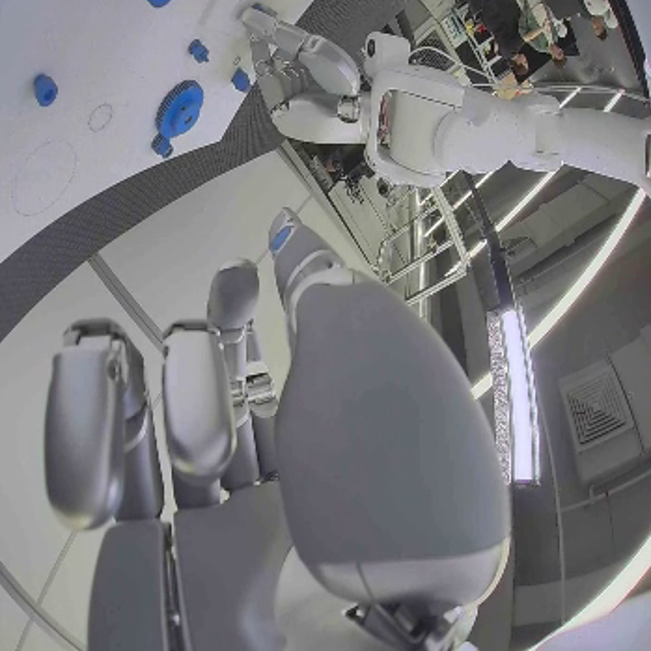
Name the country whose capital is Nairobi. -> Kenya
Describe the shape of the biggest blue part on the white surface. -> It is round and disc-like, with a toothed edge.
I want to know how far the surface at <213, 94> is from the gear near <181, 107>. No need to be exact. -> The direct distance between the surface at <213, 94> and the gear near <181, 107> works out to 7cm.
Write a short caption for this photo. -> Robot hands near blue parts
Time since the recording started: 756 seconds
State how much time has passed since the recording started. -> 756 seconds
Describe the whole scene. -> A gray robotic hand fills the foreground, while another robotic hand on a white arm reaches over a white surface with several blue parts on it. The view is tilted and distorted by a wide lens, with bright strip lights, metal railings and a few people in the background.
